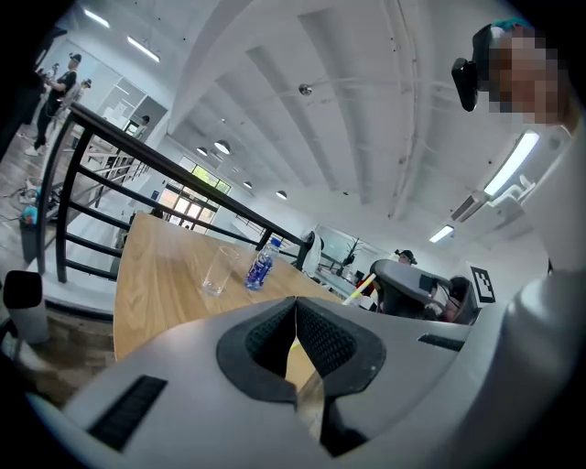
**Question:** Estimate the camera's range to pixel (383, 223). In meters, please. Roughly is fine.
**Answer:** About 4.9 m.

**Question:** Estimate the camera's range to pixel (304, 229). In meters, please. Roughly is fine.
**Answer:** About 6.5 m.

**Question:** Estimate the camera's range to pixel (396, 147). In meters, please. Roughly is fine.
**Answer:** About 2.3 m.

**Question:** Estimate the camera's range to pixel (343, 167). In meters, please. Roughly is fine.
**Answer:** About 4.2 m.

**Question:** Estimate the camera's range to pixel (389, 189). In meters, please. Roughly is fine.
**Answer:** About 3.7 m.

